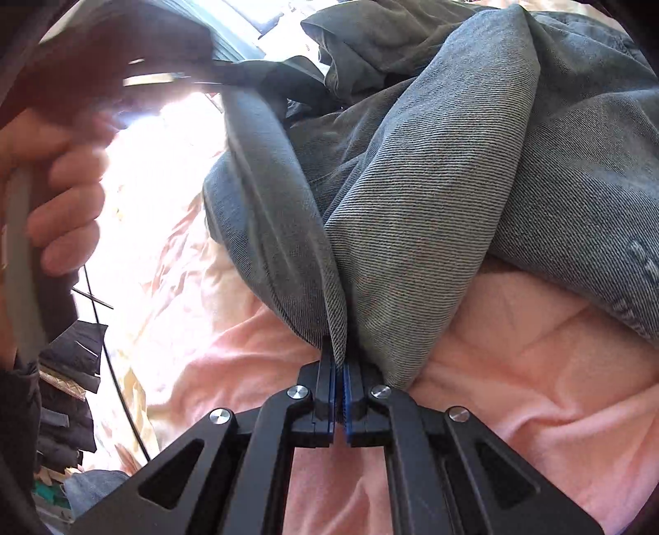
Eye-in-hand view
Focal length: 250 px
point (388,221) or point (209,295) farther away: point (209,295)
camera-to-point (439,372) distance: 0.089 meters
depth to point (123,311): 0.404 meters
depth at point (210,377): 0.162 meters
point (506,311) to point (210,377) straight line: 0.190 meters
lens-to-point (526,375) distance: 0.068 meters
point (506,311) camera distance: 0.082 meters
